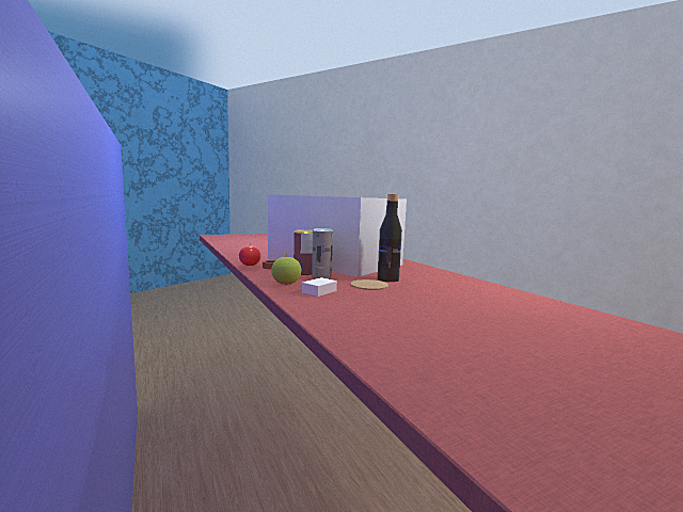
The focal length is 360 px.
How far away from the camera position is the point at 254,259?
109.8cm

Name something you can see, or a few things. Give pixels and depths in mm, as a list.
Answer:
- can (322, 253): 945 mm
- coaster (369, 285): 906 mm
- box (319, 287): 801 mm

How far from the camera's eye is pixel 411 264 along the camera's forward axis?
4.090 ft

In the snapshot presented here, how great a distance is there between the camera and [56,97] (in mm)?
508

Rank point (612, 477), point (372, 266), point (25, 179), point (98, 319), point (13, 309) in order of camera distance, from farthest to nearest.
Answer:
point (372, 266) → point (98, 319) → point (25, 179) → point (13, 309) → point (612, 477)

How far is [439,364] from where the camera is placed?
0.491m

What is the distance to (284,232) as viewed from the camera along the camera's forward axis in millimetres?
1181

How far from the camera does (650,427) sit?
0.366 m

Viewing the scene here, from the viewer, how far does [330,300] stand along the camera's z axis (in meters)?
0.778

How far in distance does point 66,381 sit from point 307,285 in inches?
17.79

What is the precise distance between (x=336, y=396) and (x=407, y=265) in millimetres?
1200

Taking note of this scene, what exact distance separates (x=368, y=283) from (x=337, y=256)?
0.164 meters

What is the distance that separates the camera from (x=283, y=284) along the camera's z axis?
89.2 centimetres

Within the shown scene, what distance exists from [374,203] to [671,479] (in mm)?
830

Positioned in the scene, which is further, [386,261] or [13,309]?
[386,261]

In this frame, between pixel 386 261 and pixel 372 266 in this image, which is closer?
pixel 386 261

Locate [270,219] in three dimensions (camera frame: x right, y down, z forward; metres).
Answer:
(-0.238, -0.124, 1.216)

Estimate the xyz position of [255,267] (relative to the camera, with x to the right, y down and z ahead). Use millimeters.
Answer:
(-262, 34, 1104)
